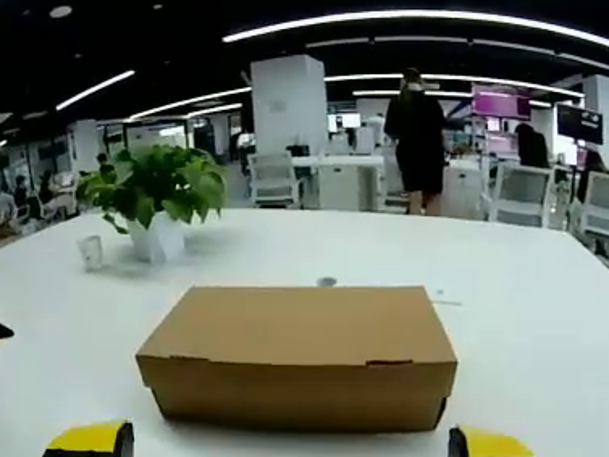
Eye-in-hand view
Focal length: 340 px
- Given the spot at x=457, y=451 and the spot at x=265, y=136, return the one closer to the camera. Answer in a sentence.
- The spot at x=457, y=451 is nearer.
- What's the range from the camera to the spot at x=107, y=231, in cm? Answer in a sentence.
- It's 119.7 cm away.
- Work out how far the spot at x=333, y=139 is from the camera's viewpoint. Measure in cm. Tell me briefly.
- 580.5 cm, roughly.
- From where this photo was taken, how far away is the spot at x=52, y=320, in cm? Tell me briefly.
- Close to 51.5 cm.
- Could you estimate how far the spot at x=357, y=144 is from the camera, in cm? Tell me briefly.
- 567.9 cm from the camera.
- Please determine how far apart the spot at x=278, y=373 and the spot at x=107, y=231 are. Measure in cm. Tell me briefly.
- Estimated: 120.4 cm.
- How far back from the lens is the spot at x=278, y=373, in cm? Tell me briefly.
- 26.9 cm from the camera.
